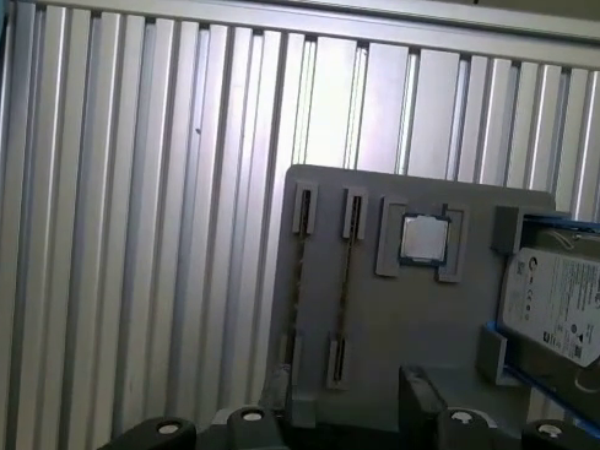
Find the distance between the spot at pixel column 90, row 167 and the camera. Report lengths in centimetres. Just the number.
36.4

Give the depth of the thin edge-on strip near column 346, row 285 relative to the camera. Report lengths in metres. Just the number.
0.357

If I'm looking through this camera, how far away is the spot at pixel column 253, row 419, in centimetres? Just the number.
10.8

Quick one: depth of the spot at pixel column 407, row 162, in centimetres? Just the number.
36.6

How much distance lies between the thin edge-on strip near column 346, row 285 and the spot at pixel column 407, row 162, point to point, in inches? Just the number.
4.1

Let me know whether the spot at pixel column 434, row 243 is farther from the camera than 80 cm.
no

